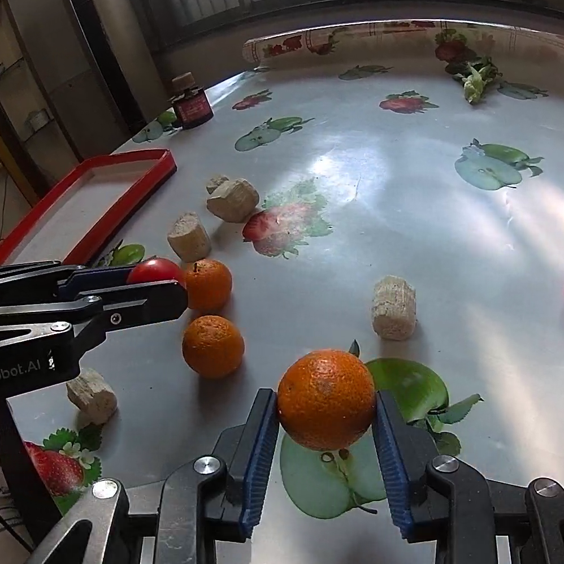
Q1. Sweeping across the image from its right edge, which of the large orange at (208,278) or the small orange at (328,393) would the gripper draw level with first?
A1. the small orange

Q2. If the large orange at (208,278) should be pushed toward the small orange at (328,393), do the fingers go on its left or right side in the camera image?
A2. left

